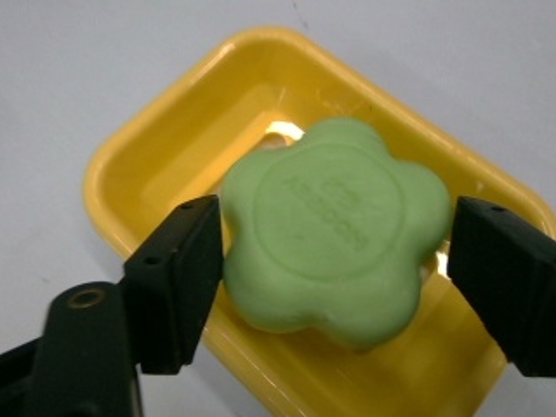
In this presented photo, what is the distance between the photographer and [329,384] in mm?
119

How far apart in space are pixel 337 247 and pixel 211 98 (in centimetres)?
7.6

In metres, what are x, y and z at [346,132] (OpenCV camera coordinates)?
(0.018, -0.020, 0.098)

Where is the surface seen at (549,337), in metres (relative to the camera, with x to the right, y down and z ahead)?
(0.051, 0.024, 0.066)

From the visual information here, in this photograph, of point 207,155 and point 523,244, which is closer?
point 523,244

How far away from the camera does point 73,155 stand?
0.542ft

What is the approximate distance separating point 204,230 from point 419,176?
5.2cm

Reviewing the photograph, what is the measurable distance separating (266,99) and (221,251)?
79mm

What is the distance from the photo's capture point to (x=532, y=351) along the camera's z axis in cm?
6.8

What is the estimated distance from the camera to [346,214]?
9.6cm

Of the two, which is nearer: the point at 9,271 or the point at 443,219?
the point at 443,219

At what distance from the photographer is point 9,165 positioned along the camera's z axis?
0.545 ft

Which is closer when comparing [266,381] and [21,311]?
[266,381]

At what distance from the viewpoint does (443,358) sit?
122 mm

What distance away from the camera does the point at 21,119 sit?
174 millimetres

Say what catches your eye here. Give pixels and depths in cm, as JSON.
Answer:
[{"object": "yellow dish", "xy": [152, 157], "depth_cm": 13.2}, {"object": "green soap", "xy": [330, 235], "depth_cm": 9.5}]

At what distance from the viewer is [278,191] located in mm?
101

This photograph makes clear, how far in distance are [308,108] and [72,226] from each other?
0.103 meters
